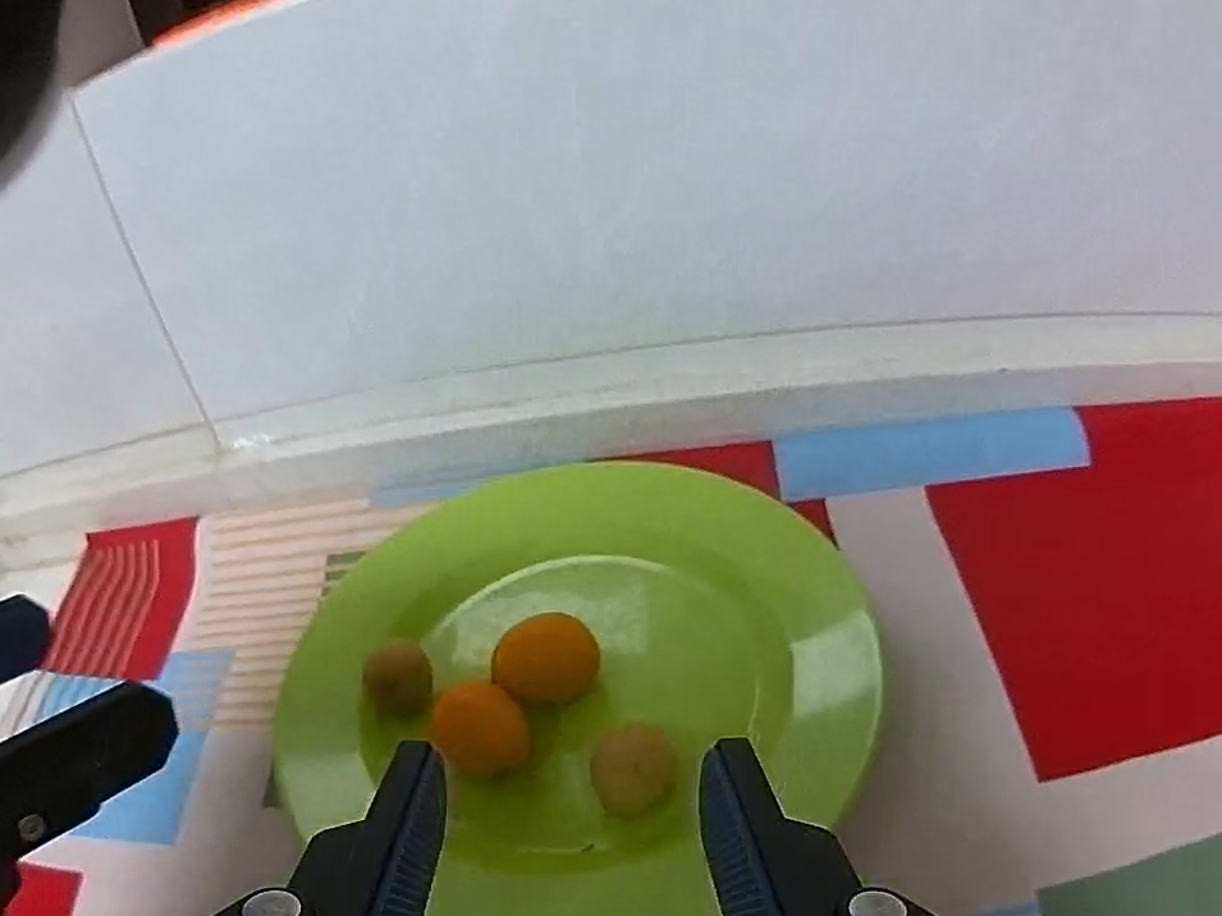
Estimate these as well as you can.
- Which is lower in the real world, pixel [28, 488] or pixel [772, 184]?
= pixel [28, 488]
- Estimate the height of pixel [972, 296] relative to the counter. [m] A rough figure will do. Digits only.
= 0.07
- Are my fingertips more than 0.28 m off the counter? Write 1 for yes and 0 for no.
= 0
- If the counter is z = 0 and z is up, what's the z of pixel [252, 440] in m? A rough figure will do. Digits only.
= 0.04
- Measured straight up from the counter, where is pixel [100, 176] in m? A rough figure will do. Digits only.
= 0.20
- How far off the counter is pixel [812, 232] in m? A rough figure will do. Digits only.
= 0.11
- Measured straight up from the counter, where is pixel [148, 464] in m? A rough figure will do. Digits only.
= 0.04
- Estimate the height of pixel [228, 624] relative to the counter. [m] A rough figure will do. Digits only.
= 0.00
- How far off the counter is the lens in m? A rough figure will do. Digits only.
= 0.23
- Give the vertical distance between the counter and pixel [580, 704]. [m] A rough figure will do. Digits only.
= 0.00
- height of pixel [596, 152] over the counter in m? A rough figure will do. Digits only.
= 0.15
